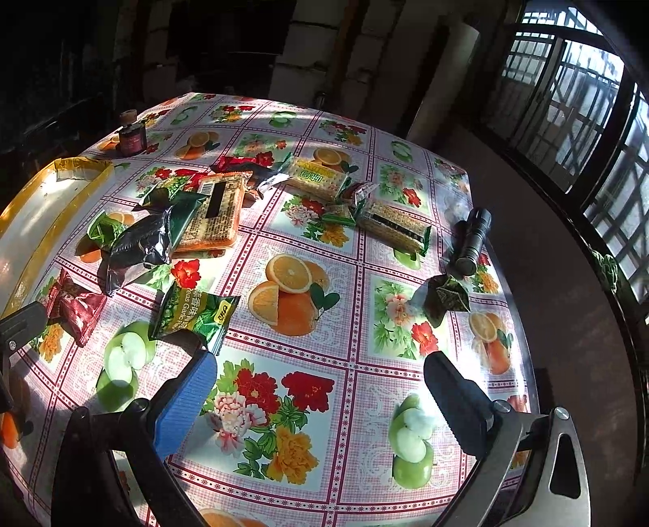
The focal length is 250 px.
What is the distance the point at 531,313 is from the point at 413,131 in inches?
61.00

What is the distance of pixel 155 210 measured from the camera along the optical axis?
25.7 cm

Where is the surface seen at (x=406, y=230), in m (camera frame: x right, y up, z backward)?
(0.112, 0.062, -0.313)

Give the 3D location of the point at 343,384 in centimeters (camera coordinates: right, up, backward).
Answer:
(1.8, -8.7, -19.0)

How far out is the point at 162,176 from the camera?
0.306 m

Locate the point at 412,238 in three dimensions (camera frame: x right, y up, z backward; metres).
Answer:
(0.118, 0.050, -0.307)

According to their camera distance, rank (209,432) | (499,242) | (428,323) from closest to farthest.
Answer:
1. (209,432)
2. (428,323)
3. (499,242)

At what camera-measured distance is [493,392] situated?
207 mm

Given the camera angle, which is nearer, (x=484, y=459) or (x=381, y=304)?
(x=484, y=459)

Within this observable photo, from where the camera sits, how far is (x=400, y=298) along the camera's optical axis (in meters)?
0.261

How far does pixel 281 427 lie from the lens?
0.513 feet

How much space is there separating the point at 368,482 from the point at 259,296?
0.606ft

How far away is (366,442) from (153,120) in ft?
2.400

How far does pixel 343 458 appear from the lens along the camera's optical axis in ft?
0.492

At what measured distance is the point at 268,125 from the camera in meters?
0.404

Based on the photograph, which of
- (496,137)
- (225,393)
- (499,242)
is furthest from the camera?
(496,137)

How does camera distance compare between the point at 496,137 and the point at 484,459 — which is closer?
the point at 484,459

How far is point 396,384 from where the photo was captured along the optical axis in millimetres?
197

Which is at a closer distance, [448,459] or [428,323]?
[448,459]

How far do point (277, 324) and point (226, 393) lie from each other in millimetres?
73

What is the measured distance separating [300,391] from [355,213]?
0.227 meters

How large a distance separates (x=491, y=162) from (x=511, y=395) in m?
1.392

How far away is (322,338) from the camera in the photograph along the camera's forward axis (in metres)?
0.212
